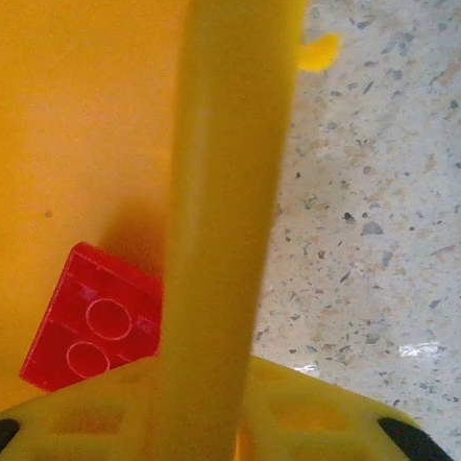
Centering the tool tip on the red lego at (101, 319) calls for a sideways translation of 2.4 cm to the left.
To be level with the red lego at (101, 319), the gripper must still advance 1.7 cm.
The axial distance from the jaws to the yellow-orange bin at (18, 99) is 5.3 cm.
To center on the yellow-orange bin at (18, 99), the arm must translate left.
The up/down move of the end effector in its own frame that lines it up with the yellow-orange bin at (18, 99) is 5.3 cm up.
